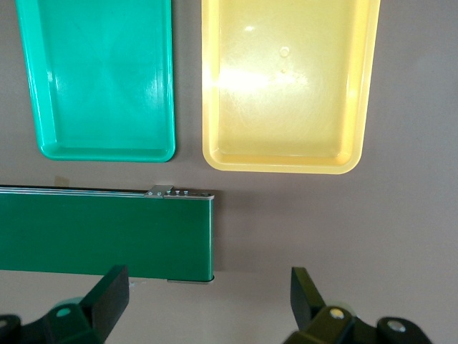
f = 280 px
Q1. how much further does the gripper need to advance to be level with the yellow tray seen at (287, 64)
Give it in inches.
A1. 12.4 in

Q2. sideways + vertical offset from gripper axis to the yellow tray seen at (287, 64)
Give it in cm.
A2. Right: 10.7 cm, then up: 20.3 cm

